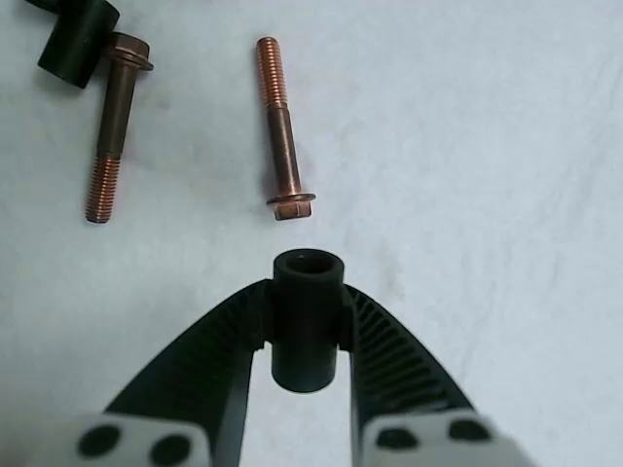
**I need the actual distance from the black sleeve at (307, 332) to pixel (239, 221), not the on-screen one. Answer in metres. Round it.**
0.08 m

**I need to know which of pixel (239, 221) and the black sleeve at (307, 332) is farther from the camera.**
pixel (239, 221)

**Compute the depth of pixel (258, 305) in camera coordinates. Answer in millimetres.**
123 mm

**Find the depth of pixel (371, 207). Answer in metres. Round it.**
0.19 m

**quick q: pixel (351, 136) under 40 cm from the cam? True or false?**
true

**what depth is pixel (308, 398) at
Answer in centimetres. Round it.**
20 cm

